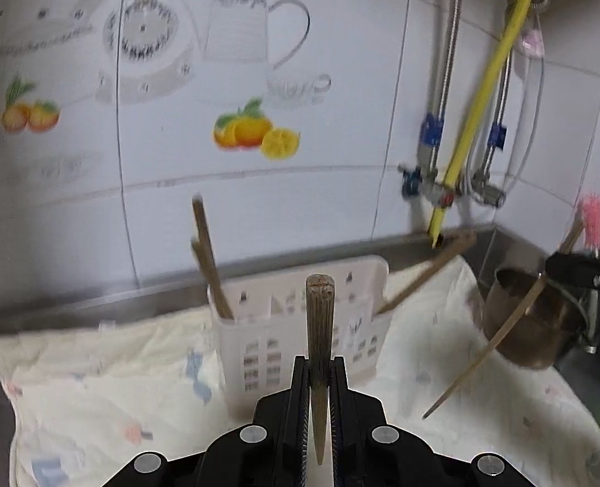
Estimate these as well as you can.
Operator: Distance between the cream plastic holder located at (256,355) and the spot at (300,220) please
(Unit: cm) No need to be exact. Don't use digits.
Robot: Nineteen centimetres
Operator: Give me the depth of the cream plastic holder located at (256,355). (Unit: cm) No need to be exact. Don't use digits.
Robot: Thirty centimetres
Operator: Judging from the image, how far is the spot at (88,40) from the spot at (350,79) (cm)? No need to be exact. Don't use digits.
Robot: Twenty-nine centimetres
Operator: I need to know: is the spot at (350,79) over 88 centimetres from the camera? Yes or no?
Robot: No
Operator: I'd like the distance from the camera to the spot at (393,172). (Unit: cm) No need to be exact. Don't use digits.
Robot: Forty-seven centimetres
Operator: Tell me how far it is between the spot at (393,172) and the spot at (512,388). (Unit: cm) No need to be exact. Don't use digits.
Robot: Thirty-five centimetres
